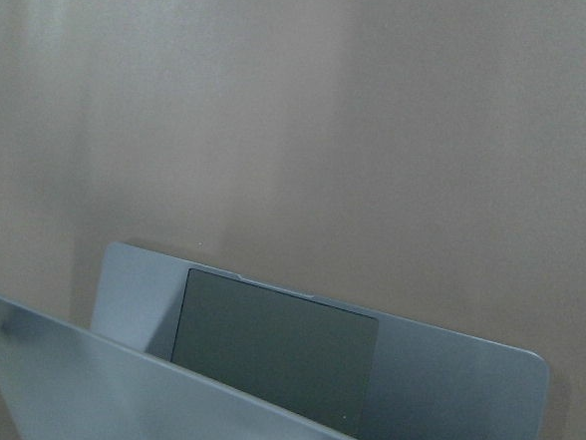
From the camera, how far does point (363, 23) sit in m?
0.28

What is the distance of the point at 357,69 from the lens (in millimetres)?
283

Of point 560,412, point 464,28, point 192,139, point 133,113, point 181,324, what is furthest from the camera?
point 133,113

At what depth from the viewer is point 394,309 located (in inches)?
10.17

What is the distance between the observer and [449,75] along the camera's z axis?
10.12 inches

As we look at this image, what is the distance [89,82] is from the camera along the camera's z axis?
0.40 metres

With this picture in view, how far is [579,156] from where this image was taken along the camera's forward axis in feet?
0.73

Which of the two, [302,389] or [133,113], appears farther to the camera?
[133,113]

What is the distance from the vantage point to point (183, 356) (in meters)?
0.31

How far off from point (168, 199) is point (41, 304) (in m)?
0.16

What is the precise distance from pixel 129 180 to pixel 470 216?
0.26m

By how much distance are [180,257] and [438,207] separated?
18.2cm

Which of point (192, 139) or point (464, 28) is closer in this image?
point (464, 28)

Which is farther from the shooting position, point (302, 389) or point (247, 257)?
point (247, 257)

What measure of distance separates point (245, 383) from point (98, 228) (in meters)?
0.18

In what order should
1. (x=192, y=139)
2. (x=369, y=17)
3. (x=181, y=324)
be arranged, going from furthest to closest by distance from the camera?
1. (x=192, y=139)
2. (x=181, y=324)
3. (x=369, y=17)

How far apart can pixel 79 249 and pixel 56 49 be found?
188mm

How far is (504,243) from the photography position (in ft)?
0.77

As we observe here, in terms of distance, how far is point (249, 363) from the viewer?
28.7 centimetres

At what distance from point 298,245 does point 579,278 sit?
15.2 cm

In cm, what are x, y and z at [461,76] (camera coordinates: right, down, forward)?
(9.3, -7.9, 25.4)

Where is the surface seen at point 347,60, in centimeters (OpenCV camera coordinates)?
(3.4, -9.9, 28.7)

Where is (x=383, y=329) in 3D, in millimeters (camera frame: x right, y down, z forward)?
(49, 60, 252)
